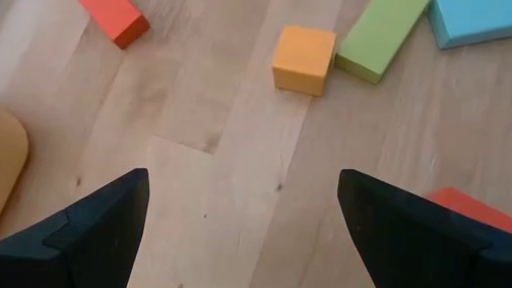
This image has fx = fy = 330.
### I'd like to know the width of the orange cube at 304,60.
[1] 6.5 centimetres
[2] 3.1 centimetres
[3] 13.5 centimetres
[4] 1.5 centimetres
[2]

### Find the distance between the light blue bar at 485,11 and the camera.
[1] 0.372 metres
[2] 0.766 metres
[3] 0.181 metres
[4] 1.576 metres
[3]

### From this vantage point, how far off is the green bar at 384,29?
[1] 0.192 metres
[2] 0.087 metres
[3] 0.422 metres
[1]

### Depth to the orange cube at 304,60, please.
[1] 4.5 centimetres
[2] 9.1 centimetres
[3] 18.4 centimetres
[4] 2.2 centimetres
[3]

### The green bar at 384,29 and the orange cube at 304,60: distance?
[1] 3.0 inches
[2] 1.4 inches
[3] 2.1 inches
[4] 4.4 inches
[3]

